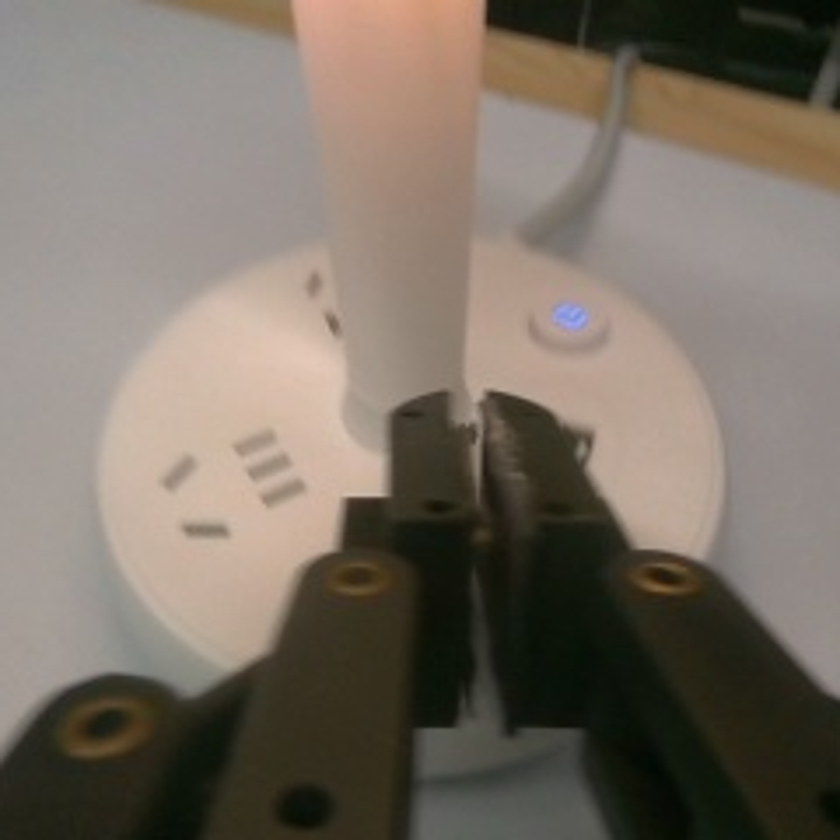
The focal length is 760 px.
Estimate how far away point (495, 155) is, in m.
0.26
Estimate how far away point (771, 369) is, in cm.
19.1
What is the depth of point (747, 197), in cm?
24.4
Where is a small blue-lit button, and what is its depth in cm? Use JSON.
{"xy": [568, 323], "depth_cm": 15.7}
